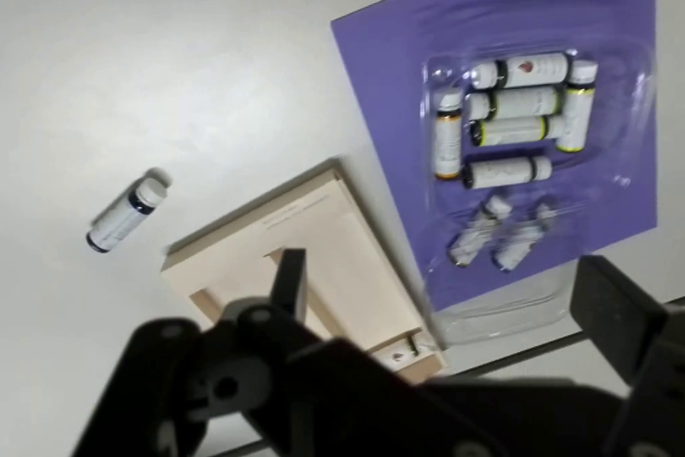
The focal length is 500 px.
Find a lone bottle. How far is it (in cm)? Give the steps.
Pixel: (120, 221)
Endpoints: (90, 247), (160, 183)
Apparent size = sqrt((160 - 90)^2 + (247 - 183)^2) = 95 px
Physical size ≈ 8.6 cm
Depth = focal length * physical size / apparent size = 500 * 8.6 / 95 = 45.3 cm
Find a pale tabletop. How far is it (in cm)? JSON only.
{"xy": [27, 347], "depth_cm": 50.6}
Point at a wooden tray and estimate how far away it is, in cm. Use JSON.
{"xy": [356, 258], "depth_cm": 51.2}
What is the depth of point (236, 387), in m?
0.114
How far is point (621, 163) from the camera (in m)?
0.507
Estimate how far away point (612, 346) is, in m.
0.139
